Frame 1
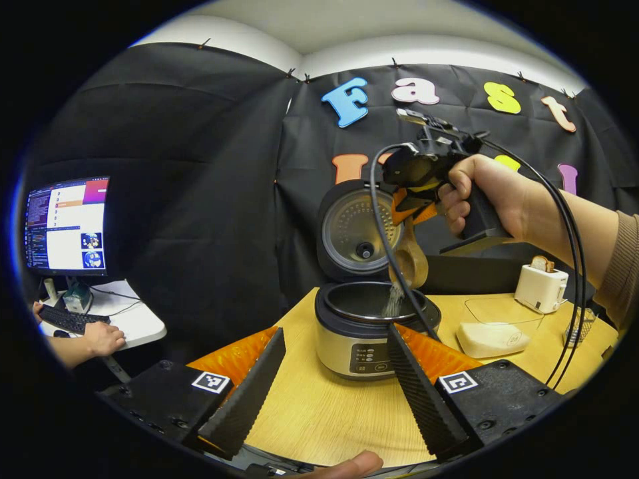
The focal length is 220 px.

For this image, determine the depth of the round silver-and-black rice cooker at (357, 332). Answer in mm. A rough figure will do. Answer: around 249 millimeters
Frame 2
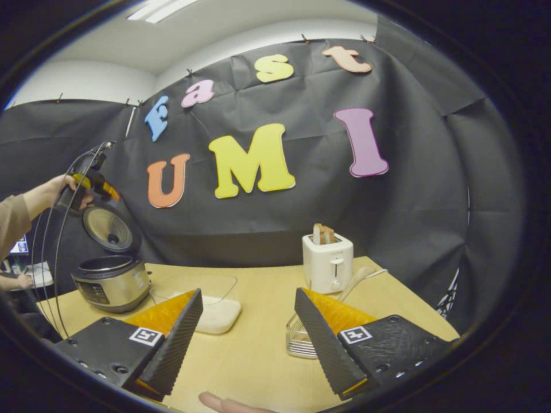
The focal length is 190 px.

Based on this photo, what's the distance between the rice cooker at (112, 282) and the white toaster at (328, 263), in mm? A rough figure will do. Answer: around 569 millimeters
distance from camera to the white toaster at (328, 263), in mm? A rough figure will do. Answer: around 455 millimeters
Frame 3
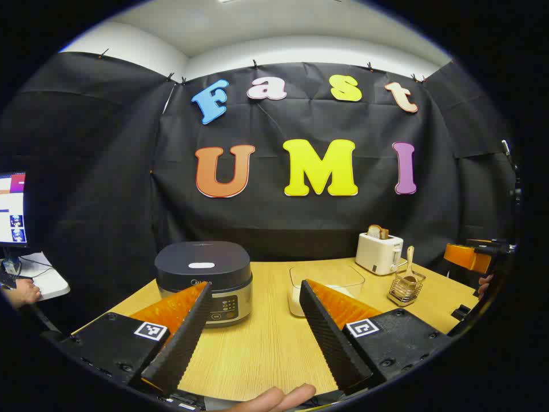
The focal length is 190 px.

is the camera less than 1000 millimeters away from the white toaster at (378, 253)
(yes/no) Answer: yes
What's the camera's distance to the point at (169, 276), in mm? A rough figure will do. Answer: around 245 millimeters
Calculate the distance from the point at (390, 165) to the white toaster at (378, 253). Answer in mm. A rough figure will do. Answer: around 437 millimeters
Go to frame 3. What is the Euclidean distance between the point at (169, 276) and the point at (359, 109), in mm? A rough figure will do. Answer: around 1025 millimeters
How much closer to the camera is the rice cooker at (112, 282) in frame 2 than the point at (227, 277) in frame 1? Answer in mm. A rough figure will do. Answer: 496 millimeters
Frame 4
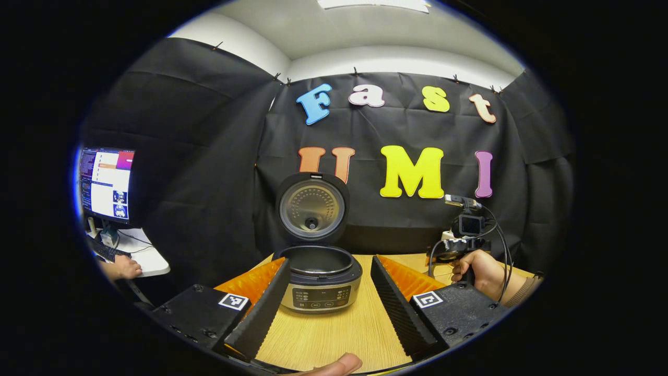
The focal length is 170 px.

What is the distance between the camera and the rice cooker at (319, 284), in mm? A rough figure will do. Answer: around 255 millimeters
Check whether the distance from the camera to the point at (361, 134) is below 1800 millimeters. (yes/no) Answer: yes
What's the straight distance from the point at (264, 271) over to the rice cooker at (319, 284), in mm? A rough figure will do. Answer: around 191 millimeters
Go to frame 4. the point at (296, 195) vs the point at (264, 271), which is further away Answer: the point at (296, 195)
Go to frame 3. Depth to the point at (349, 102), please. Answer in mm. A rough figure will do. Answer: around 718 millimeters
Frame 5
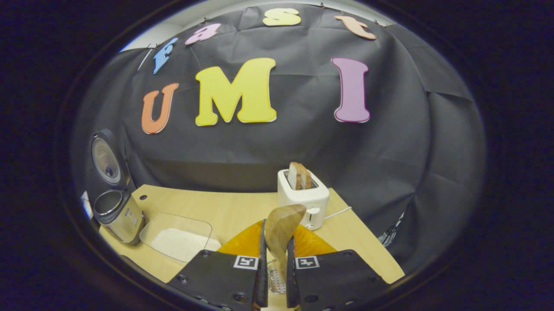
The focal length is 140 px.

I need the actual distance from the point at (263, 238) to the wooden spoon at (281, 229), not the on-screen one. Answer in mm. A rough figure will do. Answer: around 19 millimeters
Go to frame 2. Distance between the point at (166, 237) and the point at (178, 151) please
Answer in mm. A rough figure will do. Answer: around 512 millimeters
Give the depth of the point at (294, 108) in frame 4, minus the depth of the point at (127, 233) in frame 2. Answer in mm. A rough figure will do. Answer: 523 millimeters
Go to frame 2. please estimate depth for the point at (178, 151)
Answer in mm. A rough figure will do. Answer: around 842 millimeters
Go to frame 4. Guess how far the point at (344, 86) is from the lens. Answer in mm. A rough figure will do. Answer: around 913 millimeters
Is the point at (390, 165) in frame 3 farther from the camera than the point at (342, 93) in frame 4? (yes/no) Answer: no
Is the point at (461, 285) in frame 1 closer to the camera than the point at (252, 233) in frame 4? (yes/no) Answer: yes
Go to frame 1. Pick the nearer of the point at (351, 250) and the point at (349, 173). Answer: the point at (351, 250)
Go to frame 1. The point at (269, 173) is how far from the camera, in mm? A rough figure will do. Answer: around 915 millimeters
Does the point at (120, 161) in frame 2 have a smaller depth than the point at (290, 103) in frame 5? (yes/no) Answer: no
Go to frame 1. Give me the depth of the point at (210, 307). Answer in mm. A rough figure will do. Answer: around 747 millimeters
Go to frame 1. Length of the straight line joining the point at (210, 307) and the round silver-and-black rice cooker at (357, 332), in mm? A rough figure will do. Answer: around 729 millimeters
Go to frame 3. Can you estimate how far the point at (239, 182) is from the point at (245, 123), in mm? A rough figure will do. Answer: around 358 millimeters
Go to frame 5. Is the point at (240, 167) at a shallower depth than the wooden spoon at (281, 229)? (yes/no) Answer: no
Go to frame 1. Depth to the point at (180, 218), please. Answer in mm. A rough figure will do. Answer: around 665 millimeters
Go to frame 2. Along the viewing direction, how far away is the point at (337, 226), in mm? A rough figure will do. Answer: around 683 millimeters
